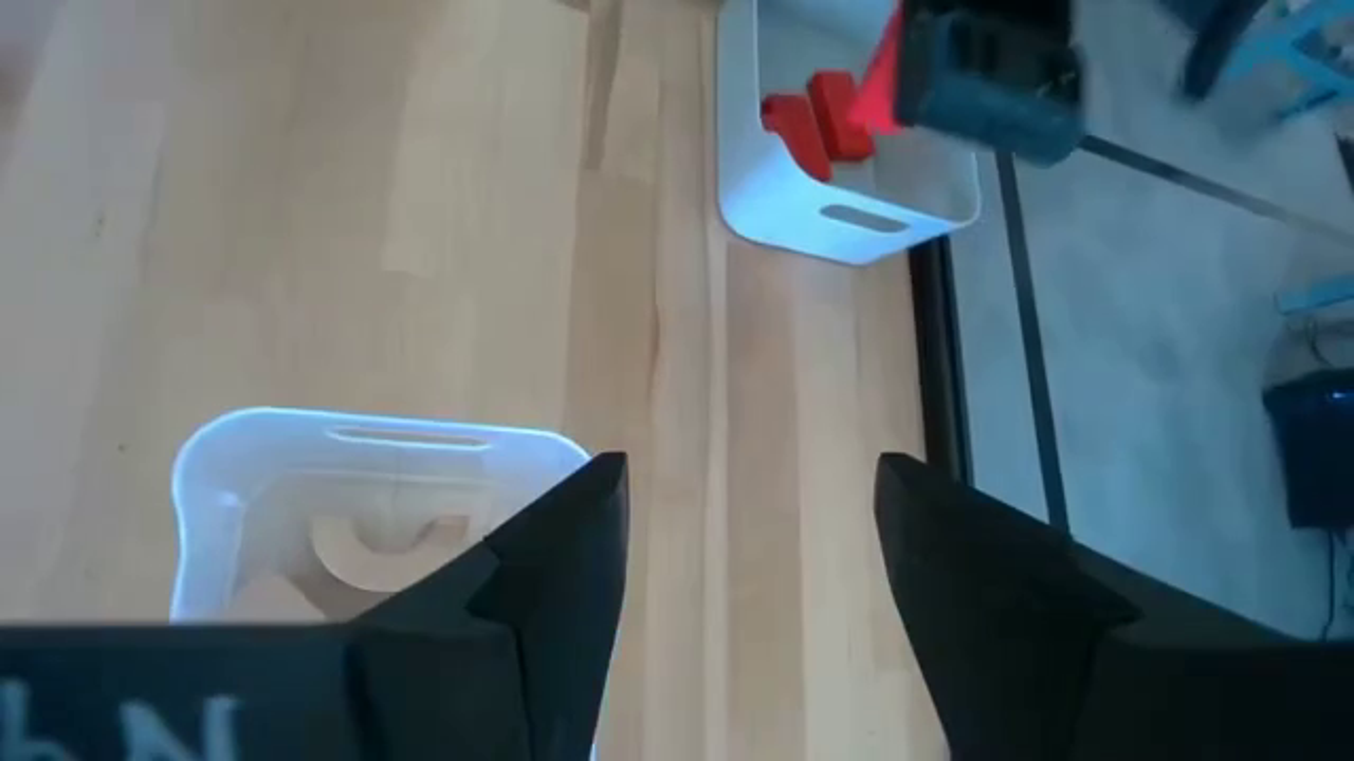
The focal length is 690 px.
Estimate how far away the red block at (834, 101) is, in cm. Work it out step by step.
Physical size ≈ 6.5 cm
Edge pixels: (825, 70), (852, 159)
Size in pixels = sqrt((852 - 825)^2 + (159 - 70)^2) = 93 px
Depth = focal length * physical size / size in pixels = 690 * 6.5 / 93 = 48.2 cm
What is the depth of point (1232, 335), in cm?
214.7
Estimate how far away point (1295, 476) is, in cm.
205.0
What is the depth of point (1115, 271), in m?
1.960
